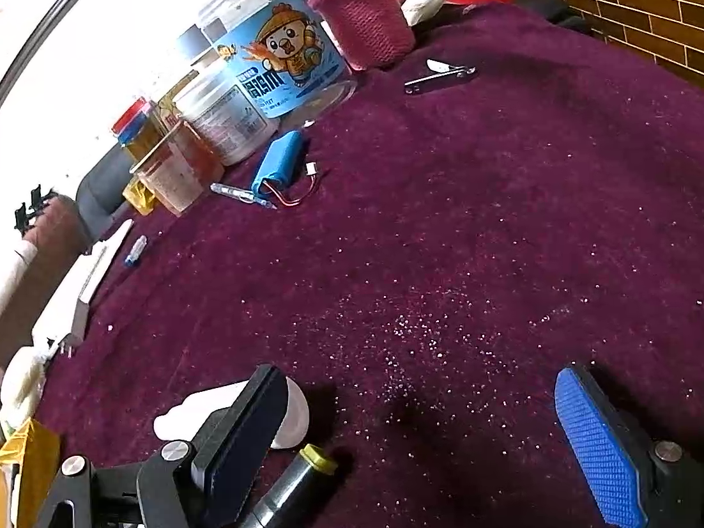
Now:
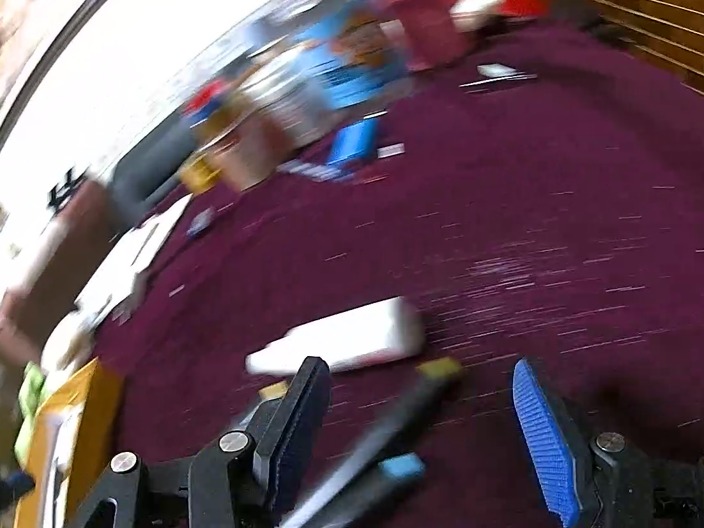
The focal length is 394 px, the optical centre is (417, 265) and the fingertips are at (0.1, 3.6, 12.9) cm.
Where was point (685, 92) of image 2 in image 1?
[657, 83]
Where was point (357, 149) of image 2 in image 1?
[280, 167]
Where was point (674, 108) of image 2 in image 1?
[645, 100]
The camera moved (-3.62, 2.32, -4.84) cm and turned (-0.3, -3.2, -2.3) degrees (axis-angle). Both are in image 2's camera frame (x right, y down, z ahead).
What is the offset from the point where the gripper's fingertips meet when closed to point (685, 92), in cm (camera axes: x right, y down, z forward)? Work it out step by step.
Same point in image 1: (657, 83)
Lens distortion: too large to triangulate
Depth by eye: about 21.6 cm
Right of the camera: about 19.5 cm
Down from the camera: about -12.6 cm
Offset = (right, down, depth) - fingertips = (19.5, -12.6, 21.6) - (0.1, 3.6, 12.9) = (19.4, -16.2, 8.7) cm
Between the fingers? no
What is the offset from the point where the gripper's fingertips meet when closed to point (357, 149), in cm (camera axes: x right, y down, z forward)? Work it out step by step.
Same point in image 1: (280, 167)
Lens distortion: too large to triangulate
Depth by eye: about 34.5 cm
Right of the camera: about -5.4 cm
Down from the camera: about -10.6 cm
Offset = (right, down, depth) - fingertips = (-5.4, -10.6, 34.5) - (0.1, 3.6, 12.9) = (-5.5, -14.2, 21.6) cm
Between the fingers? no
